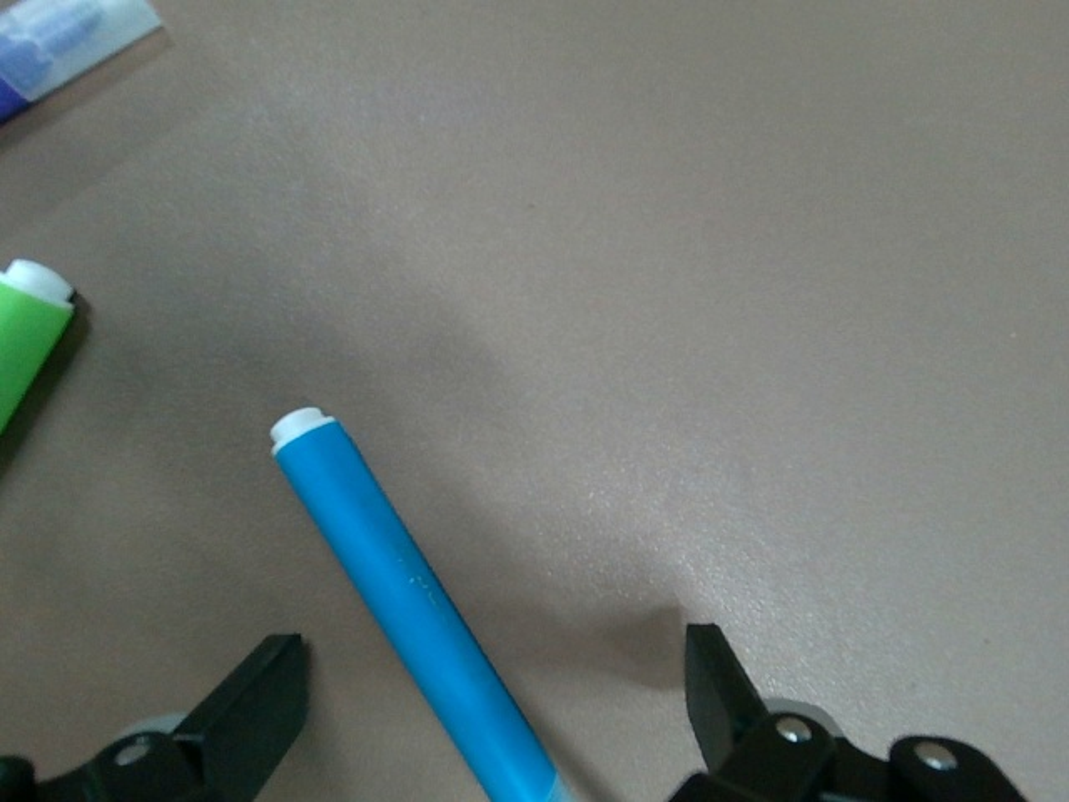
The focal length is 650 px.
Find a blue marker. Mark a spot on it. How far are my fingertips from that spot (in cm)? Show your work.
Where the fingertips would meet: at (495, 639), depth ≈ 16.4 cm
Blue marker: at (403, 595), depth ≈ 13.3 cm
Ahead = object depth - fingertip depth = 13.3 - 16.4 = -3.1 cm
Right of the fingertips ≈ -1.7 cm
Down from the fingertips ≈ -2.0 cm
Total distance = sqrt(ahead^2 + right^2 + down^2) = sqrt((-3.1)^2 + (-1.7)^2 + (-2.0)^2) = 4.1 cm
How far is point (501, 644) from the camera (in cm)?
14.3
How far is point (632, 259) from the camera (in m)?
0.154
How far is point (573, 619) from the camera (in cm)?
14.6
